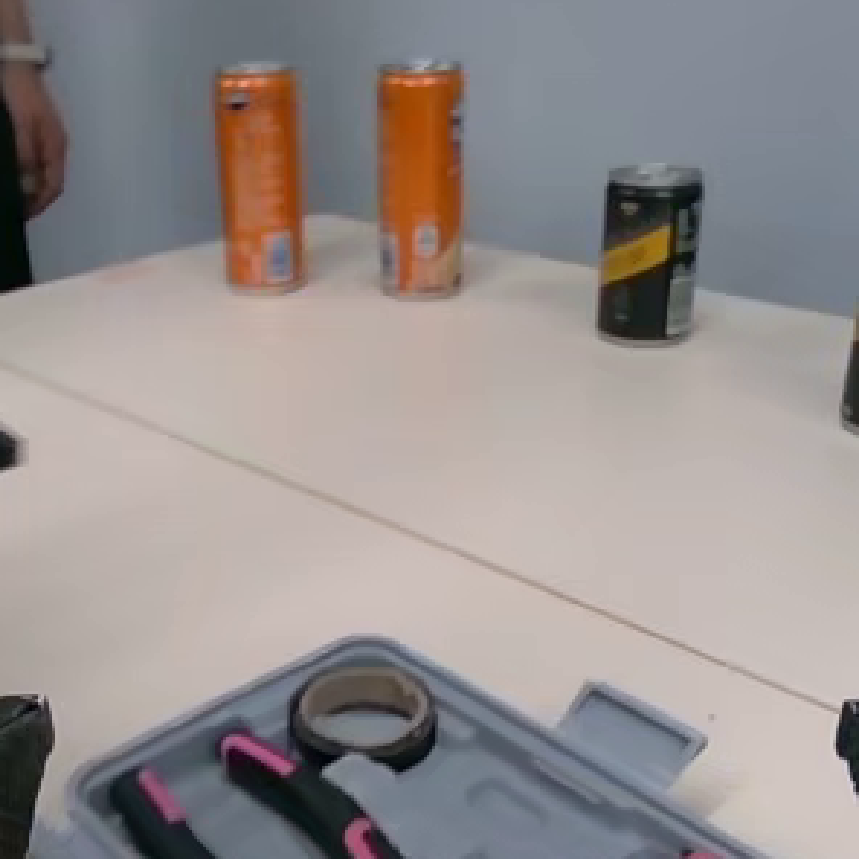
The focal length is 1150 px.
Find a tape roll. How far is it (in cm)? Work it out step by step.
Location: (375, 686)
Edge pixels: (291, 718), (436, 718)
Apparent size = 436 − 291 = 145 px
Actual size ≈ 4.4 cm
Distance = focal length × actual size ÷ apparent size = 1150 × 4.4 ÷ 145 = 34.9 cm
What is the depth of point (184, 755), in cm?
33.2
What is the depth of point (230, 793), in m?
0.319
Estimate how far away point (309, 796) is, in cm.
30.9
